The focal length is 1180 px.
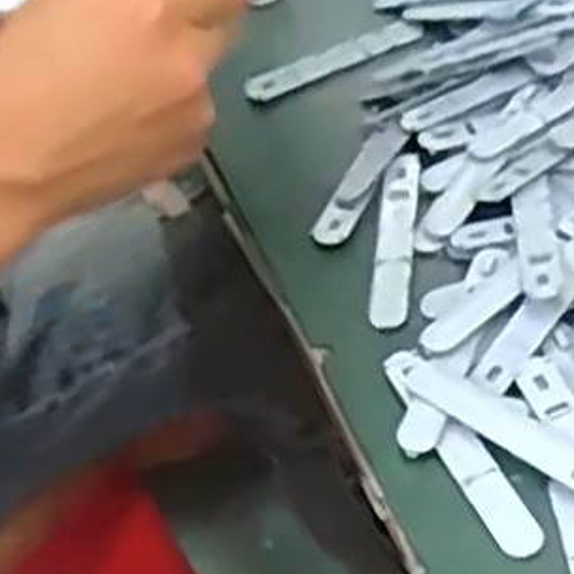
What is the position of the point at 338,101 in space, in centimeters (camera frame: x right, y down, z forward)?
(2.5, -8.7, 56.2)

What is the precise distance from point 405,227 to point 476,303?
6.0 cm

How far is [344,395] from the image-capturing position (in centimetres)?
44.2

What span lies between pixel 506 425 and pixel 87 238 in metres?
0.32

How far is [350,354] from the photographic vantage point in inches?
17.79

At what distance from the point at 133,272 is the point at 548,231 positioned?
27.7 cm

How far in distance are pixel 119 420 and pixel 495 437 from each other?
13.12 inches

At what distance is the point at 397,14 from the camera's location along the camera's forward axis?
600 mm

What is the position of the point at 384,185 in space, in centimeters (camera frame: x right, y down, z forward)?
(4.2, -4.3, 51.0)

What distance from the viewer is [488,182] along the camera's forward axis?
0.49 metres

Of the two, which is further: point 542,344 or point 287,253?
point 287,253

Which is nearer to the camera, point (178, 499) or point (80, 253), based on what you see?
point (80, 253)

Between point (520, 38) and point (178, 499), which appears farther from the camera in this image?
point (178, 499)

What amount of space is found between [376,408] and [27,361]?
10.47 inches

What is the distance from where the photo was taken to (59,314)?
0.65m

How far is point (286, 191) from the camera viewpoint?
0.52 m

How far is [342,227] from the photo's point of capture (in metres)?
0.50

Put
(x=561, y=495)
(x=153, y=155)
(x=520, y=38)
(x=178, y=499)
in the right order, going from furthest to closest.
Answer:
(x=178, y=499), (x=520, y=38), (x=153, y=155), (x=561, y=495)

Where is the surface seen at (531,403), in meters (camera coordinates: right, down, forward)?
(0.087, 0.041, 0.412)

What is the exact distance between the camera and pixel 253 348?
2.352 ft

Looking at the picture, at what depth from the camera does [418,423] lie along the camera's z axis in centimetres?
42.0

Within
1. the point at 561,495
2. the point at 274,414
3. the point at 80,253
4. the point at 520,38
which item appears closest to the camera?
the point at 561,495

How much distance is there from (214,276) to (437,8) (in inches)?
8.24
